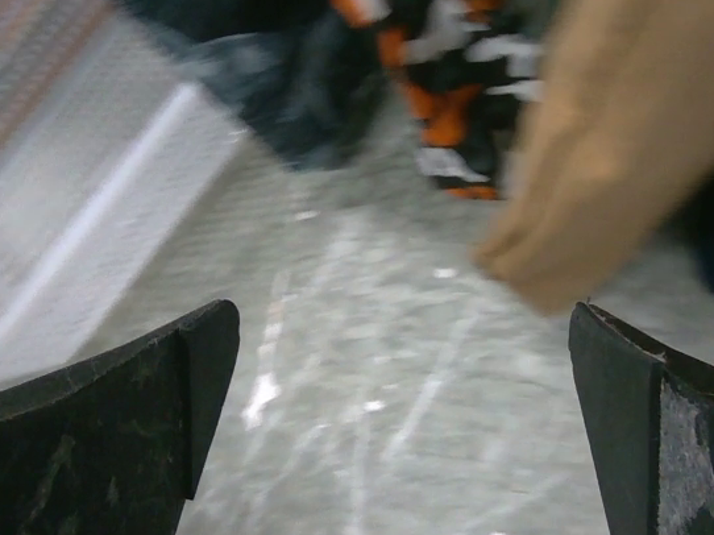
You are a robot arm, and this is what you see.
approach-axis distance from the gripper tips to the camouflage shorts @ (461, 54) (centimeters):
19.3
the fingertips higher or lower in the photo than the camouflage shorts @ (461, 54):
lower
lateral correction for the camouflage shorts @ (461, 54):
right
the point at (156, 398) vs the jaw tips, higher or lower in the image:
lower
